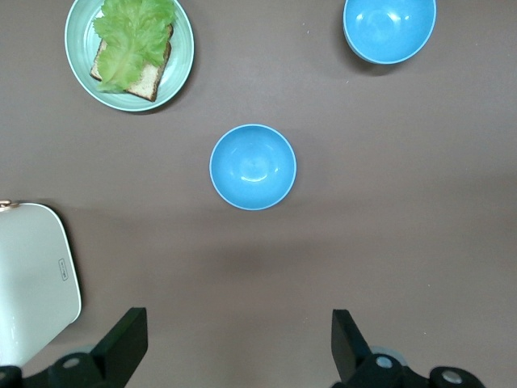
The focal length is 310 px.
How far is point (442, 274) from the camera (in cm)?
57.1
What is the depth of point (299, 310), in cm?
58.5
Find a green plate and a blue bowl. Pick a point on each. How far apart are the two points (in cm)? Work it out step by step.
Green plate: pixel (81, 40), depth ≈ 49.1 cm
Blue bowl: pixel (252, 159), depth ≈ 52.0 cm
Offset in the image plane ≈ 32.8 cm
Depth offset = 52.0 - 49.1 = 2.9 cm
Total distance = sqrt(offset in the image plane^2 + depth offset^2) = sqrt(32.8^2 + 2.9^2) = 32.9 cm
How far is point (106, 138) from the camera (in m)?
0.529
